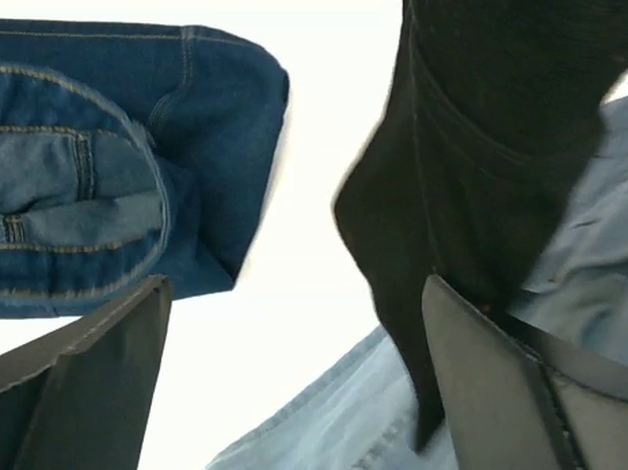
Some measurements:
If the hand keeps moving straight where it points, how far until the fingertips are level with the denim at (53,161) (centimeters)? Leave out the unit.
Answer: 22.5
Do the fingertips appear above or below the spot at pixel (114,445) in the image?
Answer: above
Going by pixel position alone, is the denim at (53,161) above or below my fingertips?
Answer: above
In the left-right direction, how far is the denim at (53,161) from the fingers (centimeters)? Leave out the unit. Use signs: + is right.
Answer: -19.4
